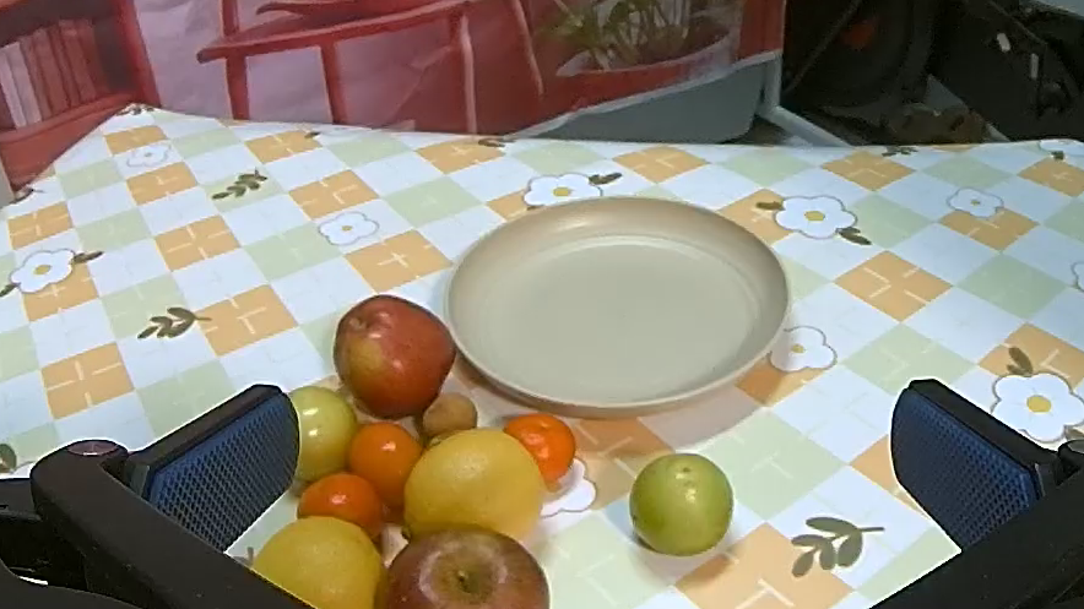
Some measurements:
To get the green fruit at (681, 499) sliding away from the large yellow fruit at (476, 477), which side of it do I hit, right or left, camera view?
Left.

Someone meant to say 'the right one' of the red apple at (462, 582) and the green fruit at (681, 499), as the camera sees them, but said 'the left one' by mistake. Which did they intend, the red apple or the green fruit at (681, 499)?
The green fruit.

